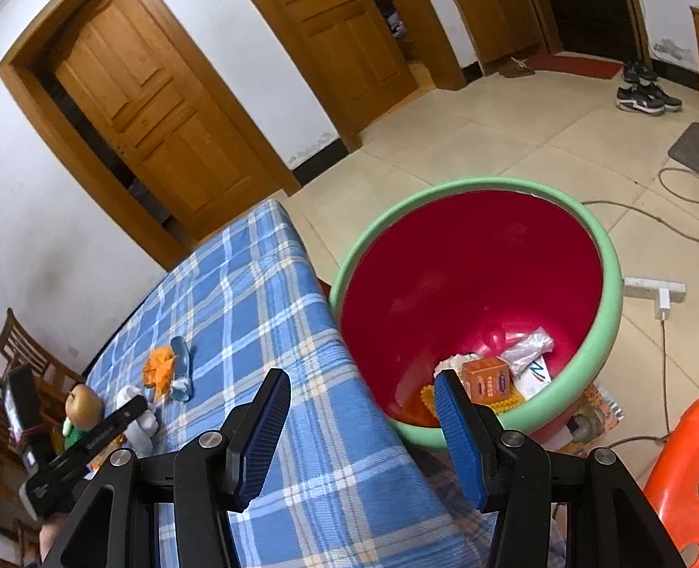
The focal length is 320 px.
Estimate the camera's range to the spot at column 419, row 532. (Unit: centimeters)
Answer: Its depth is about 12.2 centimeters.
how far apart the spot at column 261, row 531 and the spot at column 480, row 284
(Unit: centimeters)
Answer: Looks like 34.5 centimeters.
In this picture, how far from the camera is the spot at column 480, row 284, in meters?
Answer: The depth is 0.373 meters.
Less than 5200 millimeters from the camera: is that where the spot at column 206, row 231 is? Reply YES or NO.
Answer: YES
